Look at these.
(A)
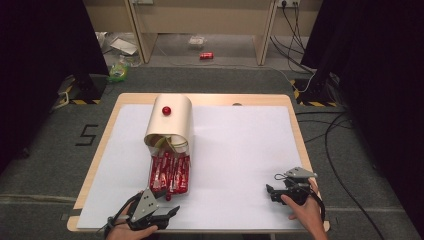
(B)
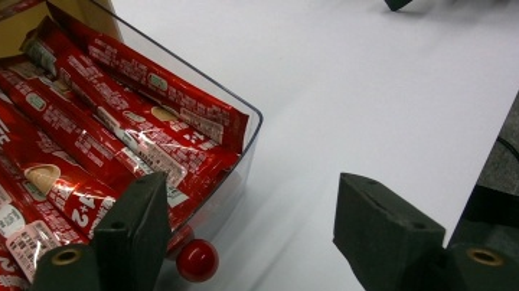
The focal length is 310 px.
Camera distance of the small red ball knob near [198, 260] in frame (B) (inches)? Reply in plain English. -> The camera is separated from the small red ball knob near [198, 260] in frame (B) by 5in.
